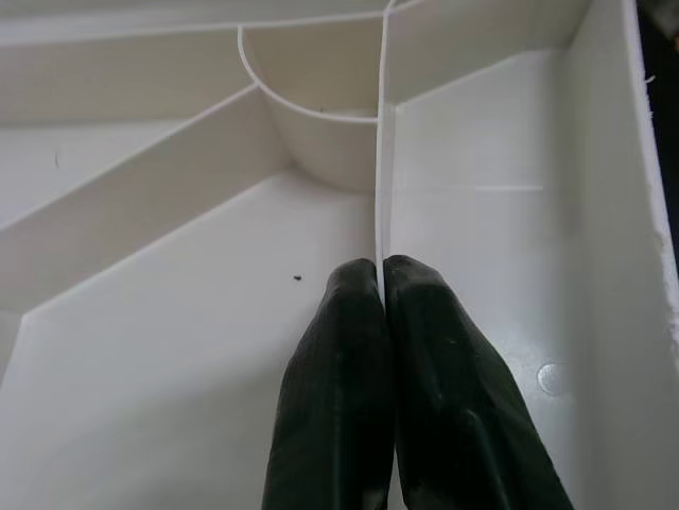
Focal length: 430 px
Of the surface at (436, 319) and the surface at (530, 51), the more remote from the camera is the surface at (530, 51).
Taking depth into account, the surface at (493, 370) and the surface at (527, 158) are 9.7 cm apart.
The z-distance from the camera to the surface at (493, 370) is 6.1 cm.
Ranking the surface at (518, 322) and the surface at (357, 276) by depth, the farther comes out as the surface at (518, 322).
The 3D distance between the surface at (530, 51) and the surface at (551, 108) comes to 2.4 cm.
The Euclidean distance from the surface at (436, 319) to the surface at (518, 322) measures 6.0 cm.
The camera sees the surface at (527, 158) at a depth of 13.7 cm.
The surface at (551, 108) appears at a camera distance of 13.4 cm.
